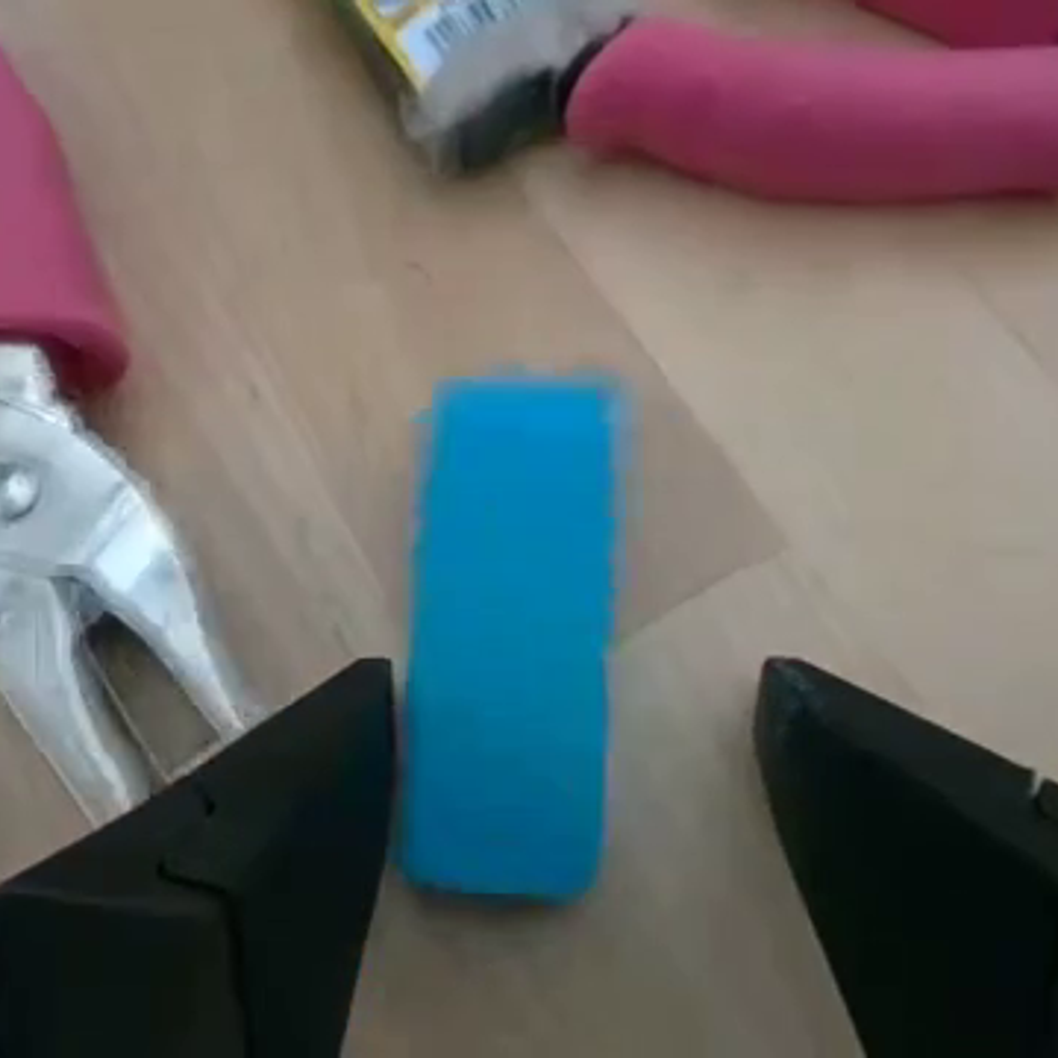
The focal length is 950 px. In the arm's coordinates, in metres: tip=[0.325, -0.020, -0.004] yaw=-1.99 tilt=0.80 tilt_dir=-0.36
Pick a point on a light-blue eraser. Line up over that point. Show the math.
Light-blue eraser: pixel (515, 545)
Going straight down, the gripper lands at: (576, 692)
Error right in the image ≈ -0.007 m
Error up in the image ≈ 0.015 m
Image right, in the arm's axes = (cos(yaw), sin(yaw)) = (cos(-1.99), sin(-1.99)) = (-0.407, -0.913)
Image up, in the arm's axes = (-sin(yaw), cos(yaw)) = (0.913, -0.407)
Move = error right * image right + error up * image up = -0.007 * (-0.407, -0.913) + 0.015 * (0.913, -0.407) = (0.017, 0.000) m
Goal = tip + move = (0.325, -0.020) + (0.017, 0.000) = (0.342, -0.020) m
Distance to move = sqrt(0.017^2 + 0.000^2) = 0.017 m
Lined up before moving (within 0.02 m)? 0.017 < 0.02, so yes
